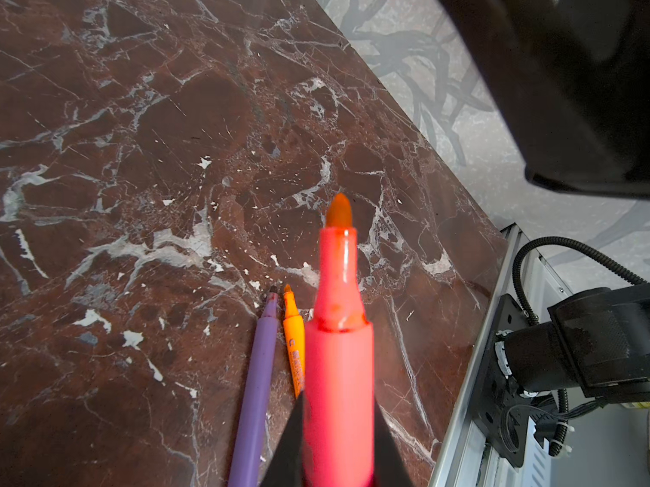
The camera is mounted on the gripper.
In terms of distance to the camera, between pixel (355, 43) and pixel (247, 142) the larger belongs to pixel (355, 43).
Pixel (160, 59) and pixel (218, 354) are 26.4 cm apart.
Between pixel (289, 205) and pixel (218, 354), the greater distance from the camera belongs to pixel (289, 205).
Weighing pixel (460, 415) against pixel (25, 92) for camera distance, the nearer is pixel (25, 92).
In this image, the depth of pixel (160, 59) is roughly 28.4 cm.
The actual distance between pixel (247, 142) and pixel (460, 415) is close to 32.7 cm.
